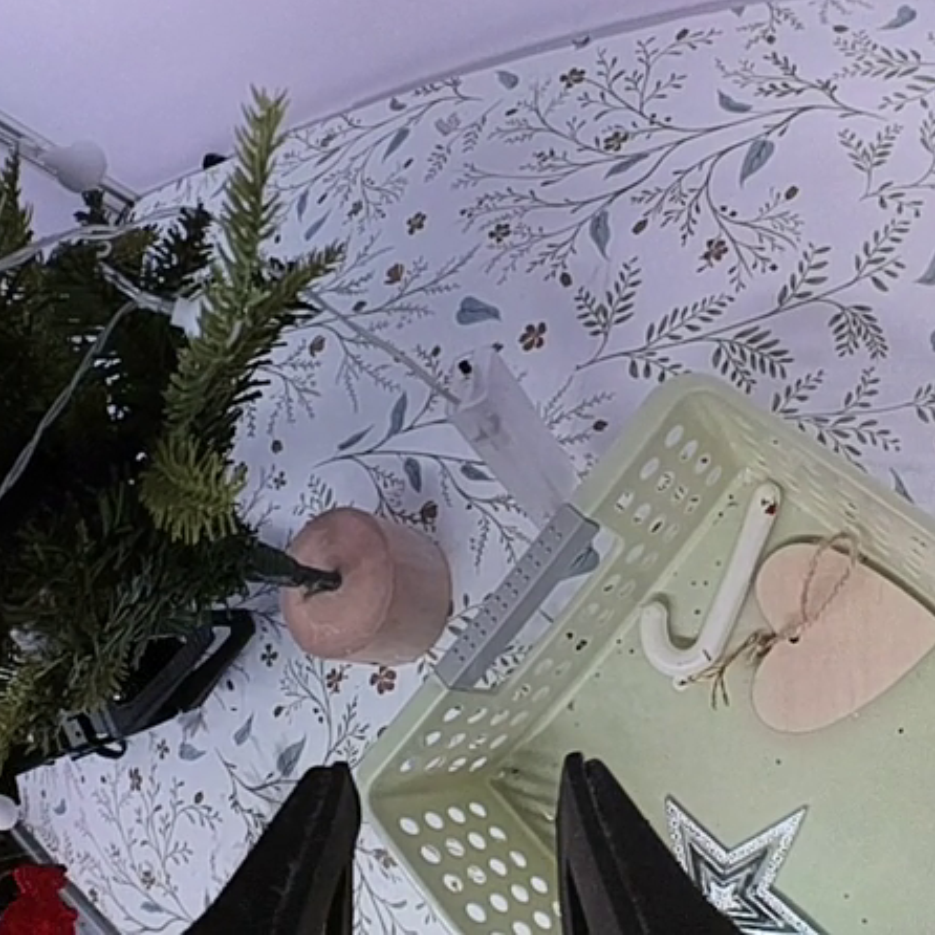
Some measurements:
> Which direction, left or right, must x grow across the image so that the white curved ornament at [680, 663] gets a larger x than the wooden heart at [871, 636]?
left
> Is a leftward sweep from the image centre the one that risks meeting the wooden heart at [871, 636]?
no
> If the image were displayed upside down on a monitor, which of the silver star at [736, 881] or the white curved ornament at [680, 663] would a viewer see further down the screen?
the white curved ornament
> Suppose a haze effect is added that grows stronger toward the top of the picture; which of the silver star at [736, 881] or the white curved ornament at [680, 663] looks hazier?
the white curved ornament
